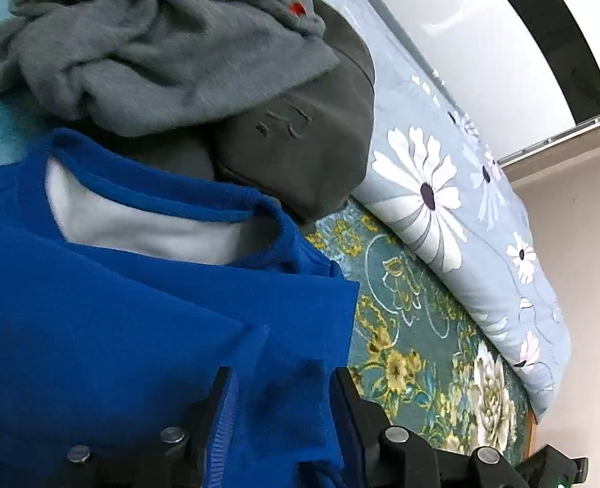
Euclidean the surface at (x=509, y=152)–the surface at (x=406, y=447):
1.78 m
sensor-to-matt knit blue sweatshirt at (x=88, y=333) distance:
0.13 m
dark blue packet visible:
No
